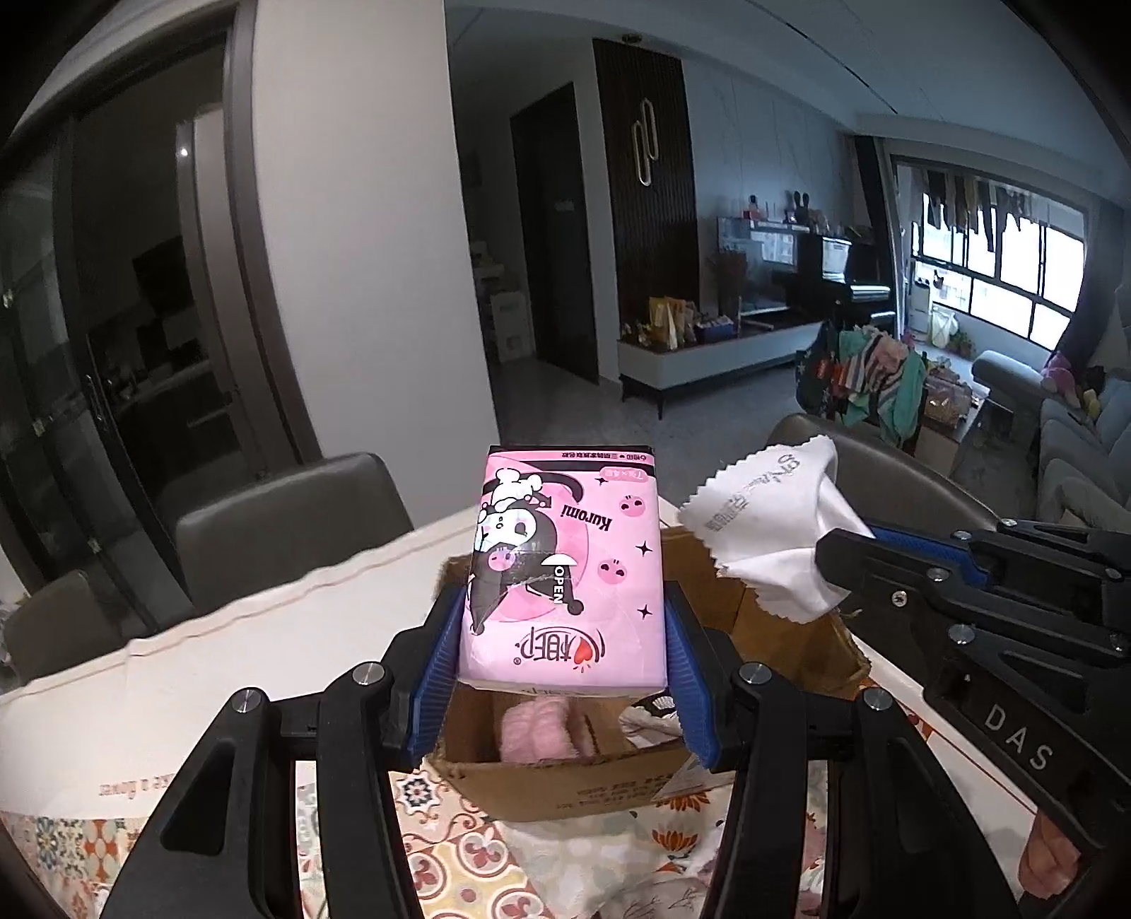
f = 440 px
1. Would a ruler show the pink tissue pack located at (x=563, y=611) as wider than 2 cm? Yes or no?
yes
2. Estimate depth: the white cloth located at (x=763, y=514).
That's 13.2 cm.
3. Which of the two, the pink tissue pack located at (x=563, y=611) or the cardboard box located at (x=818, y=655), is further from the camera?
The more distant is the cardboard box.
